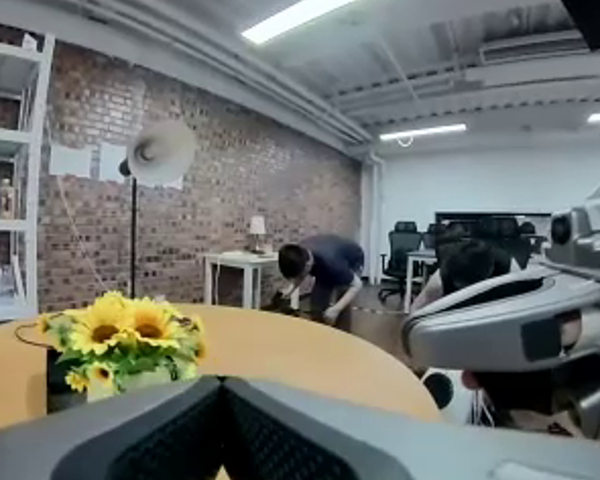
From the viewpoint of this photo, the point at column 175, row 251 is 251cm away.
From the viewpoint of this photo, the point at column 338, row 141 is 514cm away.
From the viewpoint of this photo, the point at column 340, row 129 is 464cm away.
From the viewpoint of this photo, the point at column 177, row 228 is 252cm away.
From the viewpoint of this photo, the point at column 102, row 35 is 177cm away.
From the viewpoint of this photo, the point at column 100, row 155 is 187cm away.
